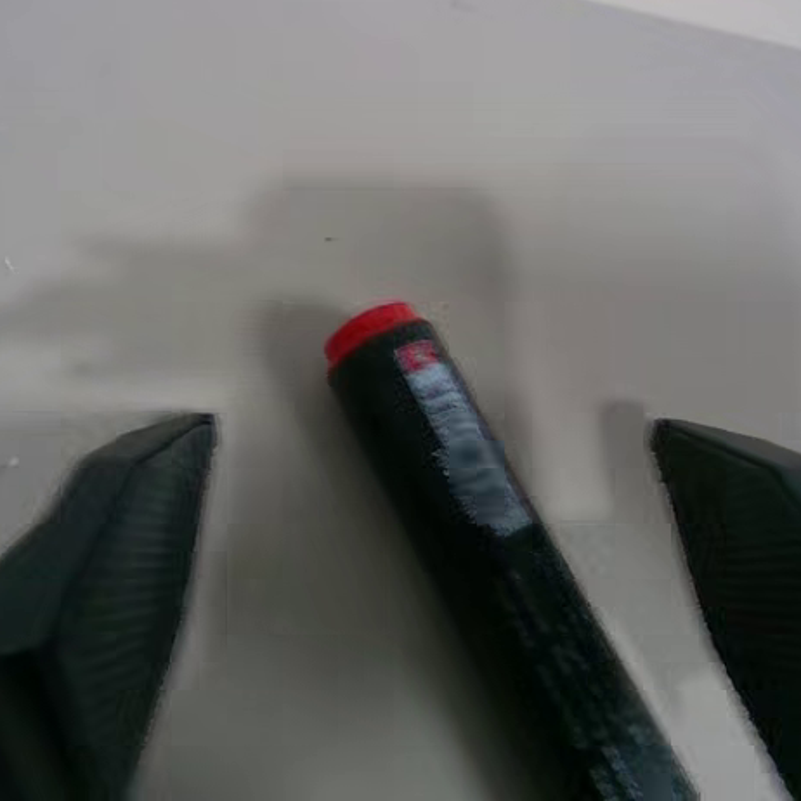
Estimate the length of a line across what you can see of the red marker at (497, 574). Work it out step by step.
True size: about 1.7 cm
Endpoints: (446, 603), (553, 543)
Size in pixels = sqrt((553 - 446)^2 + (603 - 543)^2) = 123 px
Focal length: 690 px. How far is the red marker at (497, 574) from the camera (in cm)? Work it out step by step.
Depth = focal length * true size / size in pixels = 690 * 1.7 / 123 = 9.5 cm
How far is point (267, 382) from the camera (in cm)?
11.0
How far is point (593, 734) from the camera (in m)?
0.086
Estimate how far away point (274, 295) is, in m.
0.115
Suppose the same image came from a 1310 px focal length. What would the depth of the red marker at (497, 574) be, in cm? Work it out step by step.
Depth = focal length * true size / size in pixels = 1310 * 1.7 / 123 = 18.1 cm
